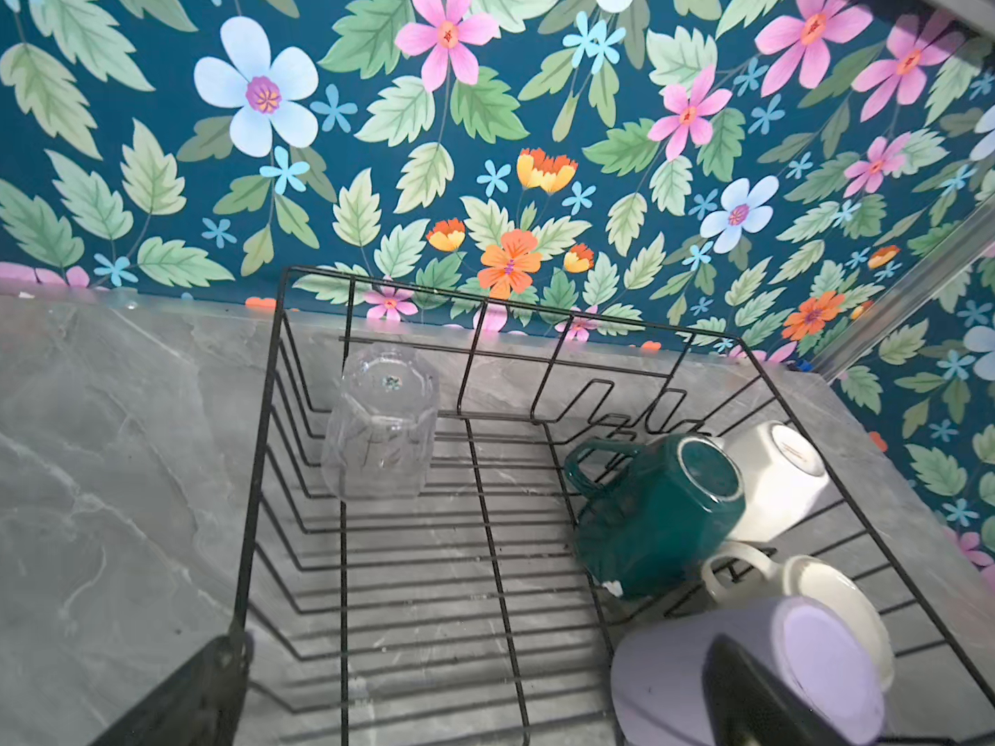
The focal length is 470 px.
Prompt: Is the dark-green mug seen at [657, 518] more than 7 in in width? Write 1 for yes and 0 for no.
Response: 0

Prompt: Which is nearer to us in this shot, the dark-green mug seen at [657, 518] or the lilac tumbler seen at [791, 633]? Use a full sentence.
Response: Checking the dark-green mug seen at [657, 518] against the lilac tumbler seen at [791, 633], the one with less depth is the lilac tumbler.

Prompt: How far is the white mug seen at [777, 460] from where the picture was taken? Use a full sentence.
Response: The white mug seen at [777, 460] lies at roughly 33.5 cm from the camera.

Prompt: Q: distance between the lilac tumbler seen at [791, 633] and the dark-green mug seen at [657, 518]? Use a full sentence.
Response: distance from the lilac tumbler seen at [791, 633] to the dark-green mug seen at [657, 518] is roughly 9.2 cm

